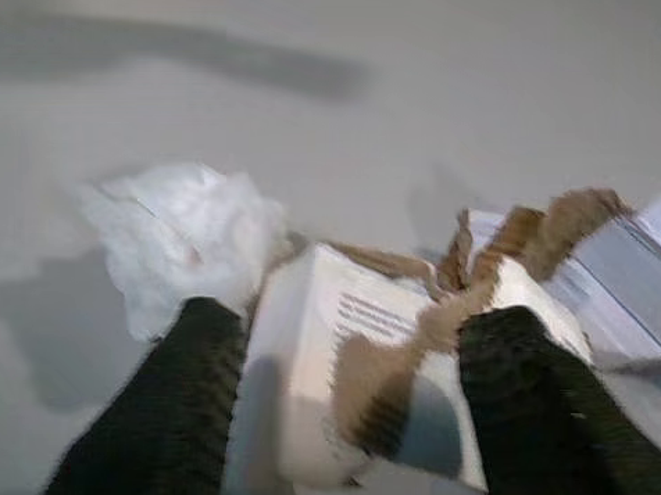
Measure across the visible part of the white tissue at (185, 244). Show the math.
True span ≈ 5.4 cm
Endpoints: (107, 268), (285, 214)
Span in pixels = √((285 − 107)² + (268 − 214)²) = 186 px
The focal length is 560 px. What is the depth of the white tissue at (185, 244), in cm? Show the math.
Distance = focal length × true span / span in pixels = 560 × 5.4 / 186 = 16.3 cm
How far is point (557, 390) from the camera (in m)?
0.074
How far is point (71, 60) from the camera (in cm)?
21.5
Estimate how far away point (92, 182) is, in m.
0.180
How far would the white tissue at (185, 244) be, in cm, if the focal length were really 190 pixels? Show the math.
Distance = focal length × true span / span in pixels = 190 × 5.4 / 186 = 5.5 cm
